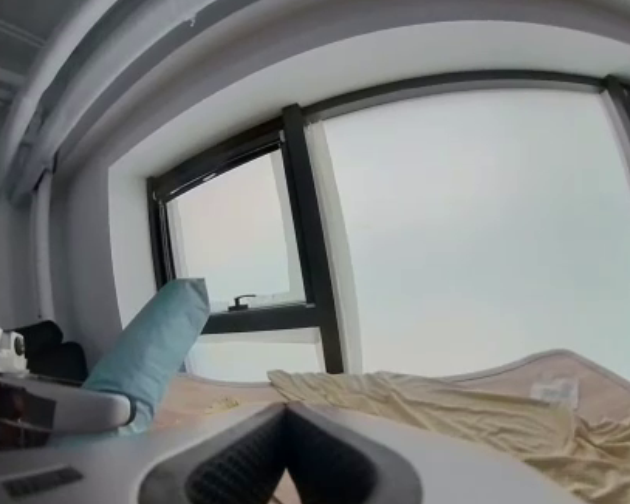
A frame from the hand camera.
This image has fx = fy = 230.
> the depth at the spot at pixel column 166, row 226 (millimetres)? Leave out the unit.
1186
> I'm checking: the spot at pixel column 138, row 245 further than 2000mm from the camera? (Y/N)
N
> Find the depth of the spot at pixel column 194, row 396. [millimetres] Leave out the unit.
560
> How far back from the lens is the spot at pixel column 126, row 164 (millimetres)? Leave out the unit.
974
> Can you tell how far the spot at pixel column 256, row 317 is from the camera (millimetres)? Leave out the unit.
1001
